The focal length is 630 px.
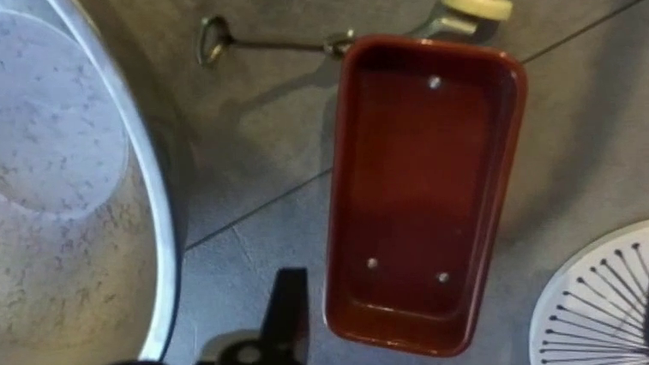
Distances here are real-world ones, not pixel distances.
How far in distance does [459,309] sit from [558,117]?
0.071m

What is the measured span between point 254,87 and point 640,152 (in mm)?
133

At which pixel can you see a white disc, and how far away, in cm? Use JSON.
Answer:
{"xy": [595, 338], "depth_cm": 22.2}

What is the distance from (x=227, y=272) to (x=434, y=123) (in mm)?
118

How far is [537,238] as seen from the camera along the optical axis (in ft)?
0.724

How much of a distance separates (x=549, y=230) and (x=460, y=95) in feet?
0.229

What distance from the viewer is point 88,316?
256 mm

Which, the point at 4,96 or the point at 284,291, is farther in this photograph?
the point at 4,96

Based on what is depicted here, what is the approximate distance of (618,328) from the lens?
21.8 cm

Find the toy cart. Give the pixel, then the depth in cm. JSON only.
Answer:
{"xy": [422, 193], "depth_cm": 19.2}

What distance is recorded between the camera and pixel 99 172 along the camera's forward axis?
258mm

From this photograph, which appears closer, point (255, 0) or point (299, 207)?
point (255, 0)

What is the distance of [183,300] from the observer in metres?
0.273

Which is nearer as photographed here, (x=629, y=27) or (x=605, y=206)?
(x=629, y=27)

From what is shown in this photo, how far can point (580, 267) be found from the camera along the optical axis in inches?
8.41

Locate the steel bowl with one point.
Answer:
(149, 193)

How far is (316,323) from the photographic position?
26.0 cm

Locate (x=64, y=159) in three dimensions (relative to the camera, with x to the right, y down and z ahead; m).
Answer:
(-0.104, -0.009, 0.261)

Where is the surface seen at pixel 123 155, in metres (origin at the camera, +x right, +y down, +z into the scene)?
(-0.078, -0.010, 0.252)

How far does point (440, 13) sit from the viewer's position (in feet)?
0.660
